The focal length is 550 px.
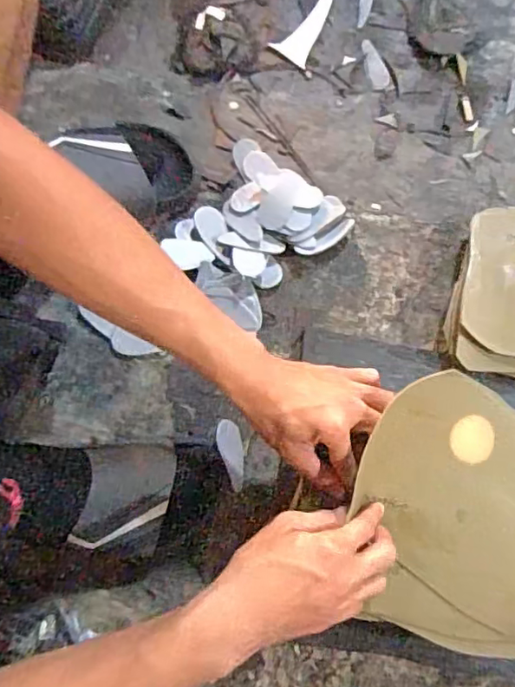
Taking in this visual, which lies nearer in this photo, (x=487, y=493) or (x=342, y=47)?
(x=487, y=493)

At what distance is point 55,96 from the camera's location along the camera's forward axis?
0.71 meters

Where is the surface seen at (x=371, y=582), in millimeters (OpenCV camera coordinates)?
(93, 185, 415)

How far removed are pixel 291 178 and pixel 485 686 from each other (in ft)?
1.85

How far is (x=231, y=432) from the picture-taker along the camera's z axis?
577 millimetres

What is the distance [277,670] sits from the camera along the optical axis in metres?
0.54

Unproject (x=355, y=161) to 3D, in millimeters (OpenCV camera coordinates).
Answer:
(128, -221, 656)

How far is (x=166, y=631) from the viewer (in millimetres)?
380

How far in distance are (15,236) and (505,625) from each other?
483mm

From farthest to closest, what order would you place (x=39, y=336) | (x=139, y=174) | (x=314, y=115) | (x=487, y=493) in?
(x=314, y=115) > (x=139, y=174) > (x=39, y=336) > (x=487, y=493)

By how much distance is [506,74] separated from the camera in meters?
0.68

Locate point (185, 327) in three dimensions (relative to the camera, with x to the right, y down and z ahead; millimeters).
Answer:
(-44, -11, 414)

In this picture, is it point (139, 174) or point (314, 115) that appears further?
point (314, 115)

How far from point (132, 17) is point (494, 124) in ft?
1.58

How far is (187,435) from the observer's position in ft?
1.95

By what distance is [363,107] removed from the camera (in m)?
0.70

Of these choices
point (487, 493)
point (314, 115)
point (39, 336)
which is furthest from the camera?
point (314, 115)

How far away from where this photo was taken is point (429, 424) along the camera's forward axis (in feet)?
1.52

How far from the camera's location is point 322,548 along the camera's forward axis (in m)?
0.39

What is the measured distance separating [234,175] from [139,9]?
287 mm

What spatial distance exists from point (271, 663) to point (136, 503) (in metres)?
0.20

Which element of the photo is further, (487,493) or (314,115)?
(314,115)

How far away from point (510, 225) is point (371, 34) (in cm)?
34.6
